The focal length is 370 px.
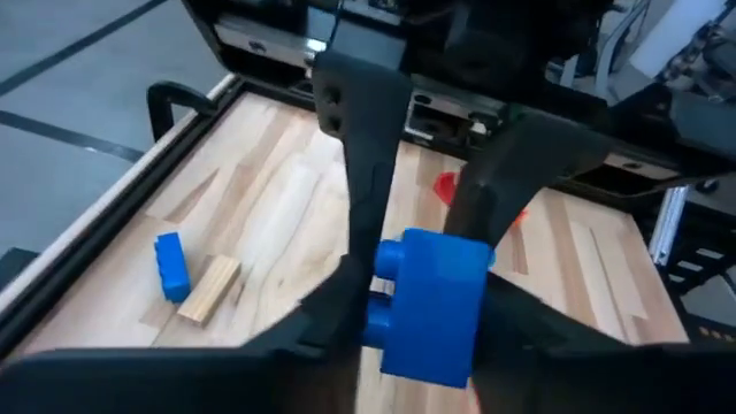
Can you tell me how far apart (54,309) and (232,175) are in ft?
0.77

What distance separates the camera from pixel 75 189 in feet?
4.51

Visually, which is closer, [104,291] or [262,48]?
[262,48]

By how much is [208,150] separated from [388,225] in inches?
10.59

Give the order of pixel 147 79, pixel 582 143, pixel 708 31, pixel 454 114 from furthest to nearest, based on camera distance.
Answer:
1. pixel 708 31
2. pixel 147 79
3. pixel 454 114
4. pixel 582 143

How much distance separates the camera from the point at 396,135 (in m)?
0.11

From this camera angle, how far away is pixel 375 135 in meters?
0.11

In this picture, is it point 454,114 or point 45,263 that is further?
point 45,263

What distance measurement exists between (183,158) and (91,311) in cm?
22.0

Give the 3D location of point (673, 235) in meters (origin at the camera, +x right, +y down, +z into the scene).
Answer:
(0.496, 0.041, 0.605)

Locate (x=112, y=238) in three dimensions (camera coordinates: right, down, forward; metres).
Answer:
(-0.273, 0.030, 0.389)

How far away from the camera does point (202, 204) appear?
0.45 m

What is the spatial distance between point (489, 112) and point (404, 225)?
38.9 cm

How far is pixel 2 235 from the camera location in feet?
3.92

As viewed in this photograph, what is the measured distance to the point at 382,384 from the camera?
36.1 centimetres

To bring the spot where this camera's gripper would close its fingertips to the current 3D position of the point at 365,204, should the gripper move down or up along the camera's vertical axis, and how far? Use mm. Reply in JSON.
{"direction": "up", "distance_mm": 21}

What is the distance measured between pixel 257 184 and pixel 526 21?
436 millimetres

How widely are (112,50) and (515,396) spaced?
2.58 meters

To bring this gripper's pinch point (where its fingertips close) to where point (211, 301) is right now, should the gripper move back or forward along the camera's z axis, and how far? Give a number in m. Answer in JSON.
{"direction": "forward", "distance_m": 0.248}

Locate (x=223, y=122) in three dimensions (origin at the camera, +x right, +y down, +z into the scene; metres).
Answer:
(-0.223, -0.132, 0.559)

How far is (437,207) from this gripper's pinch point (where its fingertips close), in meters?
0.45

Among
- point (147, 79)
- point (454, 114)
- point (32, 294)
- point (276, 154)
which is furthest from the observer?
point (147, 79)

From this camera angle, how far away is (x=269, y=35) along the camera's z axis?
119mm

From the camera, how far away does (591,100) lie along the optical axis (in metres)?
0.12

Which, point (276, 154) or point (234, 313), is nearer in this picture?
point (234, 313)

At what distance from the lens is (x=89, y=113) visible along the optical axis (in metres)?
1.65

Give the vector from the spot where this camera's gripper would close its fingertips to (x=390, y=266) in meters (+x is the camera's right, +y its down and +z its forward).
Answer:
(-0.006, -0.006, -0.023)
